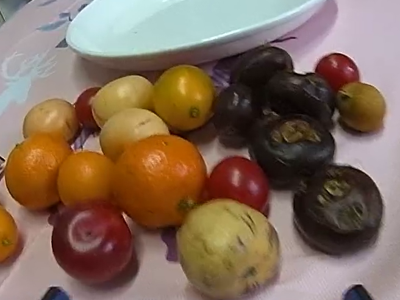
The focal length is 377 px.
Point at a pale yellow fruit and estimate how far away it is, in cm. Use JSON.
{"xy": [227, 249], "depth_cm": 13.2}
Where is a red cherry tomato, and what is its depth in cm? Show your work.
Position in the image: (239, 181)
Opposite edges: (209, 176), (269, 189)
Size in pixels = √((269 - 209)² + (189 - 176)²) = 61 px
Physical size ≈ 2.8 cm
Distance = focal length × physical size / size in pixels = 377 × 2.8 / 61 = 17.3 cm
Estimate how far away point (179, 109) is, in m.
0.203
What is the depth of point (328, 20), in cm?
28.9
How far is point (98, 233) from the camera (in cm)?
15.9
